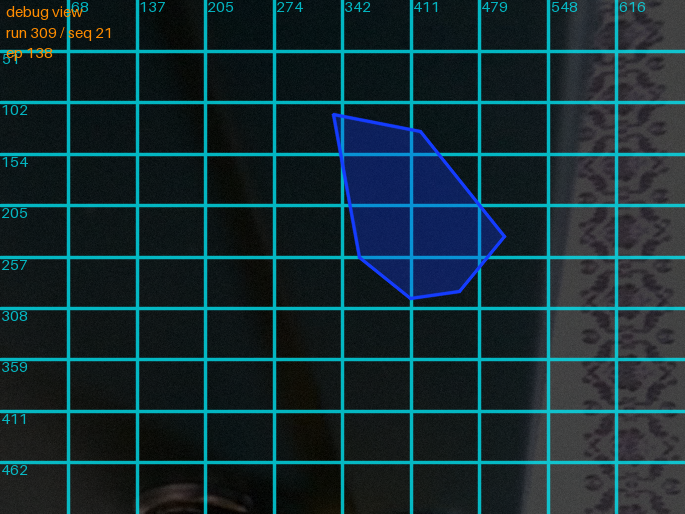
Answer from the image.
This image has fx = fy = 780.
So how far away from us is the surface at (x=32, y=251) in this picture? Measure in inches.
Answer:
2.0
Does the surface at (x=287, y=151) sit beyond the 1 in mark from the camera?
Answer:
yes
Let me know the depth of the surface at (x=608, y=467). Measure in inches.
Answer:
25.4
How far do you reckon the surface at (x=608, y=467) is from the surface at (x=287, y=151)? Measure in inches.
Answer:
26.0
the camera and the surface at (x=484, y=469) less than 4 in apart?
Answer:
yes
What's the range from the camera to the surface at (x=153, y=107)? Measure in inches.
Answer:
1.7
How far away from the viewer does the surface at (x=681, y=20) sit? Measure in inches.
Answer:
29.5
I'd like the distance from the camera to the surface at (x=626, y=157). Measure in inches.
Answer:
28.4
